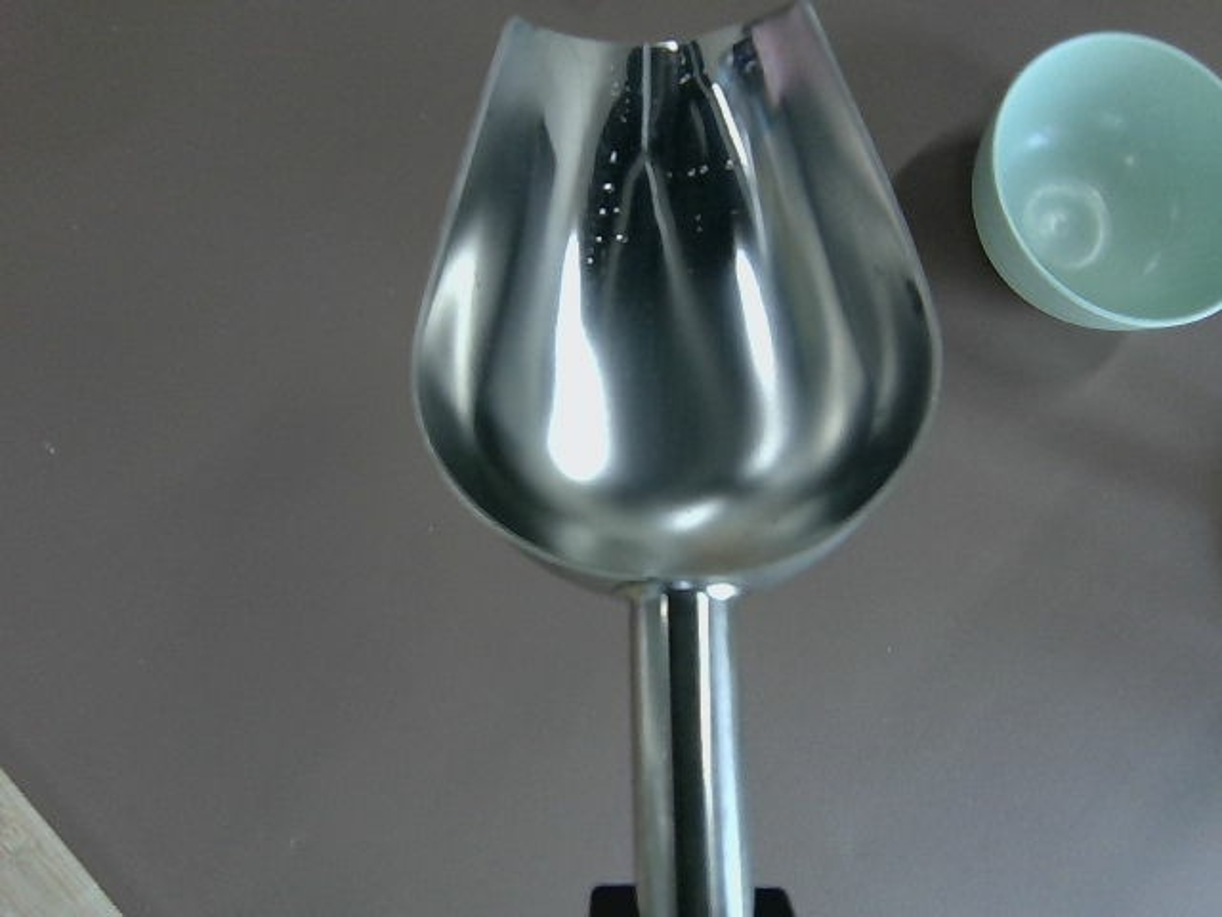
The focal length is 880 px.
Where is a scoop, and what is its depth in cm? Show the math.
Position in the image: (676, 339)
Endpoints: (449, 479), (910, 451)
Size in pixels = √((910 − 449)² + (479 − 451)²) = 462 px
True size ≈ 7.3 cm
Depth = focal length × true size / size in pixels = 880 × 7.3 / 462 = 13.9 cm
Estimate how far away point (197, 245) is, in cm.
38.6
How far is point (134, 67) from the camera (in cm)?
39.6
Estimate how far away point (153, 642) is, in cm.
35.7
